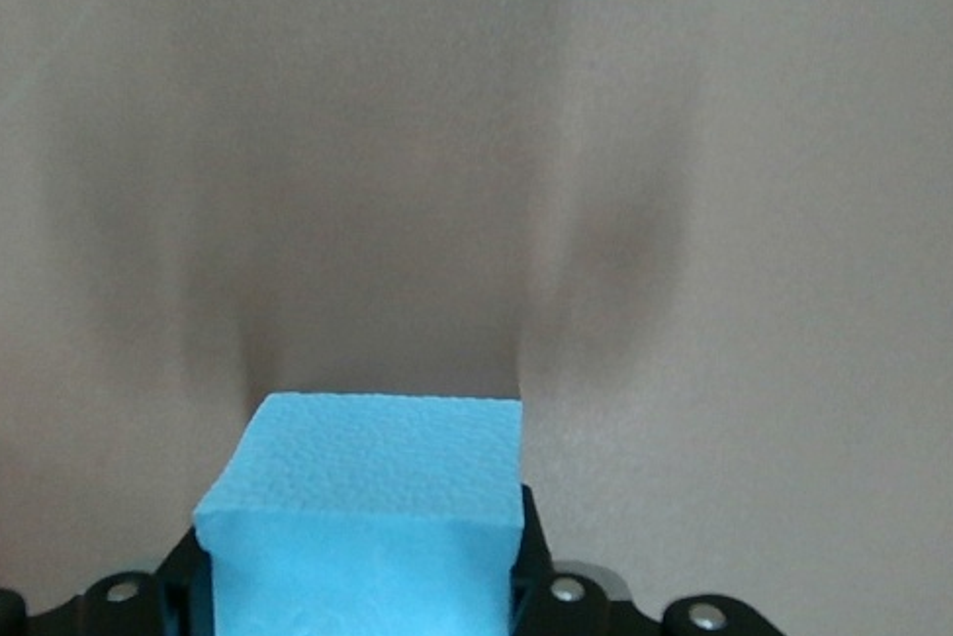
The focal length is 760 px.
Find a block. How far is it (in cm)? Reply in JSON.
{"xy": [361, 521], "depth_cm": 12.6}
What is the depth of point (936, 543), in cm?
17.6
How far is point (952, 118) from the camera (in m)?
0.16
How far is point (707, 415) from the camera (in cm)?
17.4
